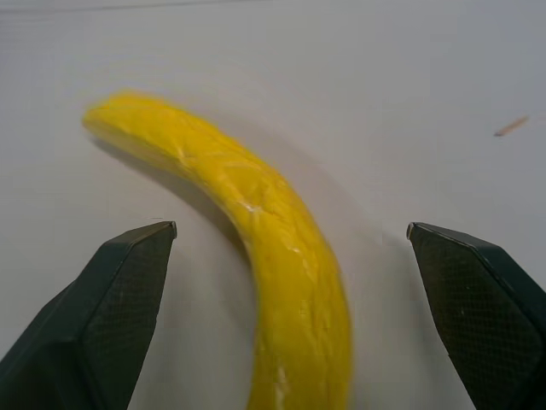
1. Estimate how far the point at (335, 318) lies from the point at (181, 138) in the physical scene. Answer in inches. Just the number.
2.8
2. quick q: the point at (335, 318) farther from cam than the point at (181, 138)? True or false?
False
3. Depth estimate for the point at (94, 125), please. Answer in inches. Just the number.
5.1
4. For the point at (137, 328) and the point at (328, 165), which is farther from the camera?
point at (328, 165)
